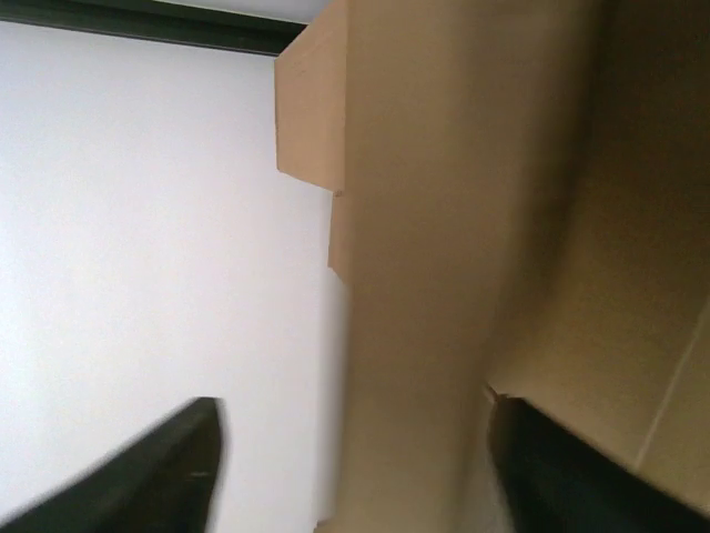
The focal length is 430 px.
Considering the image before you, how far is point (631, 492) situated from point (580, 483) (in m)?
0.012

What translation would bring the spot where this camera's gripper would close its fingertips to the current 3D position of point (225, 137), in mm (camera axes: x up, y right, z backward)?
(166, -131, -345)

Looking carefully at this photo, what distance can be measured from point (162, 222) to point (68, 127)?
11.7cm

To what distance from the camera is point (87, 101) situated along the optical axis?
0.391m

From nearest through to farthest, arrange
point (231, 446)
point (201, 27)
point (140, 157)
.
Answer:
point (201, 27), point (140, 157), point (231, 446)

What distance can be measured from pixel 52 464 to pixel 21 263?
0.791 ft

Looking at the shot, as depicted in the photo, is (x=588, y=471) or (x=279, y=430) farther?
(x=279, y=430)

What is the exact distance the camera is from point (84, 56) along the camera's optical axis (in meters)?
0.380

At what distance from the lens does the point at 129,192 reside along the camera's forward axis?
42.7cm

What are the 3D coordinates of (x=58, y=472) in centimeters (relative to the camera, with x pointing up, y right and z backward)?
(-23.7, -33.9, -49.2)

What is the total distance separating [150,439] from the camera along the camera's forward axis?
0.081 meters

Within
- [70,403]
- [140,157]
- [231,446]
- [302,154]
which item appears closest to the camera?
[302,154]

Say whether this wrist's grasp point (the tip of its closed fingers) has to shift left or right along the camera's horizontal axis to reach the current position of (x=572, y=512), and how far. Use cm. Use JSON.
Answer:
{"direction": "right", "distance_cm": 3.9}

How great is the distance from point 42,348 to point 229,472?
0.910ft

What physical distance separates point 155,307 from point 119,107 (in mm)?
205

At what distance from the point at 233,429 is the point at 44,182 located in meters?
0.351

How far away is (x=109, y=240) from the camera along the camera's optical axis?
17.09 inches

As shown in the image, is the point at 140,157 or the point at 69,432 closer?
the point at 140,157

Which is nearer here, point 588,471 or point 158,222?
point 588,471

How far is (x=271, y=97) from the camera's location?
44.4cm

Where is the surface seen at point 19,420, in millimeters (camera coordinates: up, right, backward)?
(-165, -358, -460)

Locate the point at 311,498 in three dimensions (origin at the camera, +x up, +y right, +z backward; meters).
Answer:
(-0.342, -0.062, -0.635)

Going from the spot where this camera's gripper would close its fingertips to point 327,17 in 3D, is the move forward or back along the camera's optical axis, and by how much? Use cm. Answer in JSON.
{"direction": "forward", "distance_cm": 11.8}

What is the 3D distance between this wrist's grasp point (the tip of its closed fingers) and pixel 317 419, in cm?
52.9

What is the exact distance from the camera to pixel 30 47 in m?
0.366

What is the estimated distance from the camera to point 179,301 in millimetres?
477

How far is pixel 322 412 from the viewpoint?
59.1 centimetres
